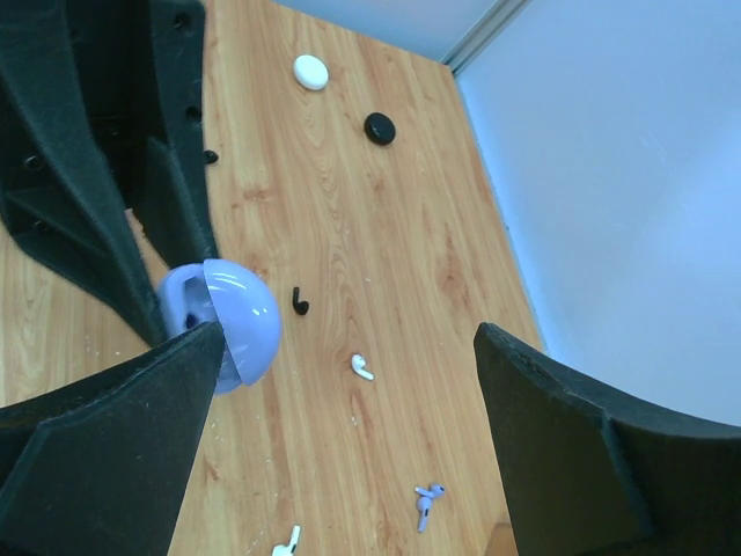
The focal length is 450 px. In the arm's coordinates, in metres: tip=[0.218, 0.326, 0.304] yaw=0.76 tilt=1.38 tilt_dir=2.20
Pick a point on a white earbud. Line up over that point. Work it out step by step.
White earbud: at (359, 361)
Where the gripper would land: (160, 434)
Offset right in the picture ≈ 0.183 m
Offset up in the picture ≈ 0.088 m
Picture right, in the arm's axes = (cos(yaw), sin(yaw)) = (cos(0.76), sin(0.76)) = (0.725, 0.689)
Picture up, in the arm's axes = (-sin(yaw), cos(yaw)) = (-0.689, 0.725)
Move = offset right * picture right + offset up * picture up = 0.183 * (0.725, 0.689) + 0.088 * (-0.689, 0.725) = (0.072, 0.190) m
New position = tip + move = (0.218, 0.326) + (0.072, 0.190) = (0.290, 0.516) m
Distance to move = sqrt(0.072^2 + 0.190^2) = 0.203 m
Lined up to begin with (within 0.02 m)? 0.203 >= 0.02, so no
